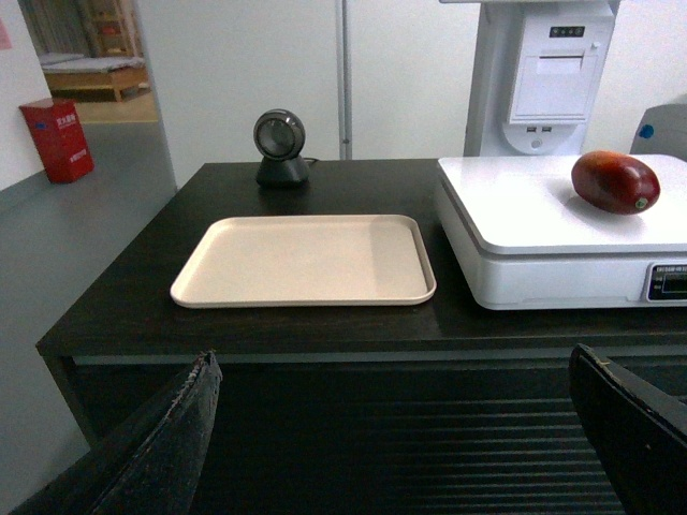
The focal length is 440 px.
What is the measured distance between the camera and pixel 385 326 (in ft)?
1.45

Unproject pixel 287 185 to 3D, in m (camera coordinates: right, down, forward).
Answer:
(-0.125, -0.149, 0.787)

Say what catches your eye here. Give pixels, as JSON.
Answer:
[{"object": "scale", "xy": [516, 204]}]

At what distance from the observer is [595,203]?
0.46m

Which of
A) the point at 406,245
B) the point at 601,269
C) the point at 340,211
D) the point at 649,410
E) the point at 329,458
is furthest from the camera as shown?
the point at 340,211

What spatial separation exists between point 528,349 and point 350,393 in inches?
7.25

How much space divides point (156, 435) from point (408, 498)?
0.54m

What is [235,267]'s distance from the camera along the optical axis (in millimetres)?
547

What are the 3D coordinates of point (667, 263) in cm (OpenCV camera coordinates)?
(29.6, -0.3, 41.0)

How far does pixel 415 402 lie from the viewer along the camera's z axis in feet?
1.50

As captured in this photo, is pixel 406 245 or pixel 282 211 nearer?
pixel 406 245

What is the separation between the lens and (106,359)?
44.3 centimetres

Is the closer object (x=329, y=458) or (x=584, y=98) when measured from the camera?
(x=329, y=458)

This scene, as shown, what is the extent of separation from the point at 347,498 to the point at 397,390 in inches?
7.39

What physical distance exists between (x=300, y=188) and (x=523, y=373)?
0.51 metres

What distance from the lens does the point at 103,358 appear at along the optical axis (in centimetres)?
44.3

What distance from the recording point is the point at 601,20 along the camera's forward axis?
23.13 inches

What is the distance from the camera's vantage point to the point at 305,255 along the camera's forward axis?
1.865 feet
